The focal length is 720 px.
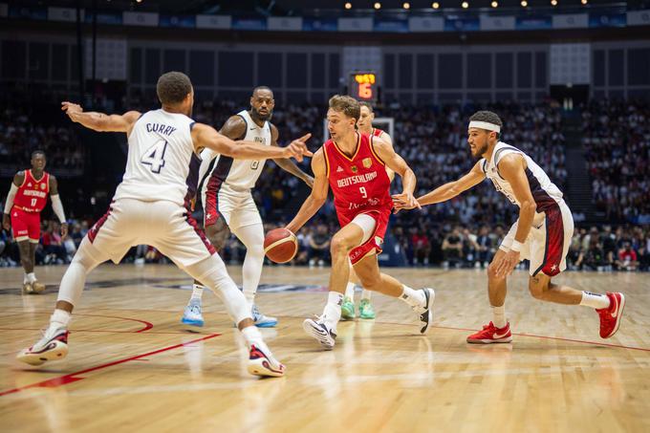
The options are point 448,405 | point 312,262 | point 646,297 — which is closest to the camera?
point 448,405

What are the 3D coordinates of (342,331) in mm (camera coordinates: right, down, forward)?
(164, 1061, 6703)

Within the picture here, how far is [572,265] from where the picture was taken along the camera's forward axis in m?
19.5

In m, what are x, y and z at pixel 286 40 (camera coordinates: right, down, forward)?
(-1.85, -8.39, 34.56)

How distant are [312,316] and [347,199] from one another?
1.91 meters

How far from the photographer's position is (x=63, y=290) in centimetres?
446

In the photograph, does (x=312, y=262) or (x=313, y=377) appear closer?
(x=313, y=377)

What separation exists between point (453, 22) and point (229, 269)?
64.1ft

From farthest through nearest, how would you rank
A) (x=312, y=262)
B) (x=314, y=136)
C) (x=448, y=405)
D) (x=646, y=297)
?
1. (x=314, y=136)
2. (x=312, y=262)
3. (x=646, y=297)
4. (x=448, y=405)

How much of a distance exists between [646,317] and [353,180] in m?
4.14

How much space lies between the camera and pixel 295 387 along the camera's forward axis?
161 inches

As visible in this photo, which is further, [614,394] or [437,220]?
[437,220]

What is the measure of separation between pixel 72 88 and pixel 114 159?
786 cm

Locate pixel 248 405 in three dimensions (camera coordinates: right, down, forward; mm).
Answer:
(-385, 948, 3627)

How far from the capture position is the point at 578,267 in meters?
19.1

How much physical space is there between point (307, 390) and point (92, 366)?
1.48 m

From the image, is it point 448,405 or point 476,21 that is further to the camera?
point 476,21

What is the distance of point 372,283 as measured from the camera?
641 cm

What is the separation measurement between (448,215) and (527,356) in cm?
1895

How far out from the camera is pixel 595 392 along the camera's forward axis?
13.4ft

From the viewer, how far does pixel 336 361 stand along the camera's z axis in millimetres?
4984

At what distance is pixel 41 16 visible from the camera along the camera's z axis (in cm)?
3086

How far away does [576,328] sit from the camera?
23.3 feet
